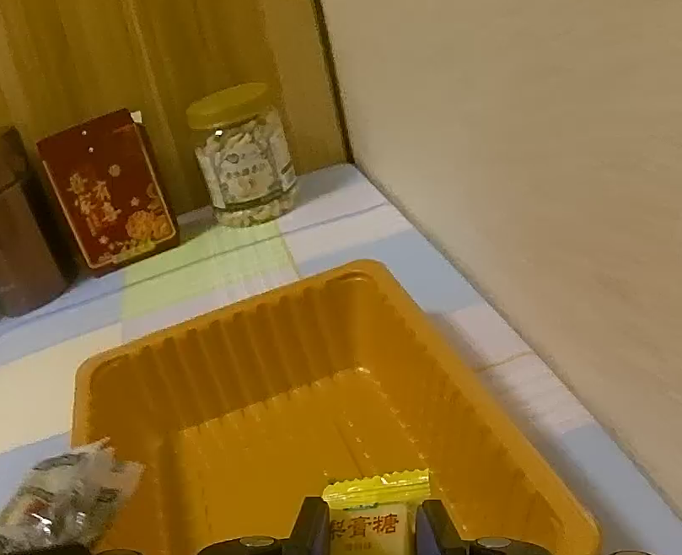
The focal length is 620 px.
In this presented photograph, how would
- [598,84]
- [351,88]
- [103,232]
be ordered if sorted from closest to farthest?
[598,84] < [103,232] < [351,88]

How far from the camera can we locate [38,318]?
0.630 meters

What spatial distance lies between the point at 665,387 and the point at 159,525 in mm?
283

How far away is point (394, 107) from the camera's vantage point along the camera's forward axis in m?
0.567

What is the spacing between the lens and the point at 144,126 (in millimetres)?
649

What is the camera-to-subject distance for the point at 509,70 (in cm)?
33.1

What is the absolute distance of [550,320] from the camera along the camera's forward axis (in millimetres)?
375

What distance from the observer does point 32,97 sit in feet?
2.140

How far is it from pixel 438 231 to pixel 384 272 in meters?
0.155

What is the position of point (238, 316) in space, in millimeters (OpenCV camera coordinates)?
(-66, 25, 405)

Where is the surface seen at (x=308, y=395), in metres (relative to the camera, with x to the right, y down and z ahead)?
(-0.022, 0.078, 0.416)

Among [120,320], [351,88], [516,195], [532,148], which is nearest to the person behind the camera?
[532,148]

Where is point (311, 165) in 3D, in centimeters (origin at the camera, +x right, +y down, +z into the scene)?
(-3.7, -14.0, 78.3)

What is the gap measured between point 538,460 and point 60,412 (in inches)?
15.24

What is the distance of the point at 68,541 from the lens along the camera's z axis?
16.2 centimetres

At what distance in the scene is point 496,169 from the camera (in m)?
0.393

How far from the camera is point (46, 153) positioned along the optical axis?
1.954 feet

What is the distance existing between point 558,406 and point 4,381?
0.487 m

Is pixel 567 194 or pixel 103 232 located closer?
pixel 567 194

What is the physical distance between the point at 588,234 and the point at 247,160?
42.3 cm

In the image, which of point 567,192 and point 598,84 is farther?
point 567,192

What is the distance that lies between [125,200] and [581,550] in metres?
0.576

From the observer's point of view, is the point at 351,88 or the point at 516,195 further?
the point at 351,88
